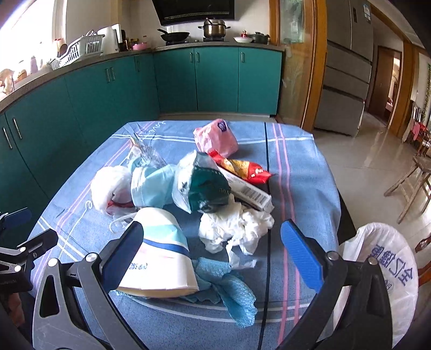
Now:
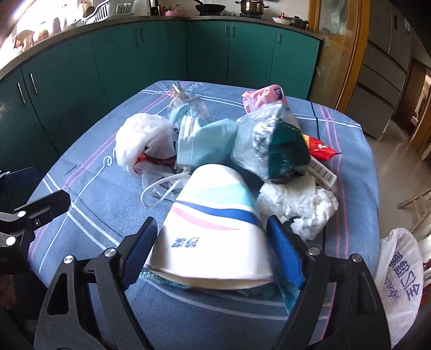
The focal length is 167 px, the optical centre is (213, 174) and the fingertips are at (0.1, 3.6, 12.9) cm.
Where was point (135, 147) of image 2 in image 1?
[105, 196]
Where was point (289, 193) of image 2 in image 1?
[220, 219]
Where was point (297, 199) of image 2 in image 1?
[226, 223]
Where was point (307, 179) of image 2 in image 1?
[232, 206]
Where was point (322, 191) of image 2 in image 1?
[248, 214]
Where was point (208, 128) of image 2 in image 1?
[151, 177]
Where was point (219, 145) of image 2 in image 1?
[162, 188]
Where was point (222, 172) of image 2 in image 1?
[158, 214]
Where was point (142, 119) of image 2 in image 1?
[107, 172]
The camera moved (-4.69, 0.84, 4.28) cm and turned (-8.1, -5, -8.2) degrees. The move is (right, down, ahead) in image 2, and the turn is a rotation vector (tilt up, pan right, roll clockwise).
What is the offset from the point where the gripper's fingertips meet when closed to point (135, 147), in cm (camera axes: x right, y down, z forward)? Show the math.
In image 1: (105, 196)
Lens distortion: too large to triangulate
Depth ≈ 14.1 cm
Right of the camera ≈ -7.2 cm
Down from the camera ≈ -2.5 cm
From the fingertips = (right, down, depth) - fingertips = (-7.2, -2.5, 14.1) - (0.1, 3.6, 12.9) = (-7.3, -6.1, 1.2) cm
Would closing now pinch that exact spot? no
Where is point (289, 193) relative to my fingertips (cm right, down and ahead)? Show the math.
In image 1: (220, 219)
Lens distortion: too large to triangulate
Depth ≈ 12.6 cm
Right of the camera ≈ 6.2 cm
Down from the camera ≈ 1.6 cm
From the fingertips = (right, down, depth) - fingertips = (6.2, 1.6, 12.6) - (0.1, 3.6, 12.9) = (6.1, -2.0, -0.3) cm
Would closing now pinch that exact spot? no
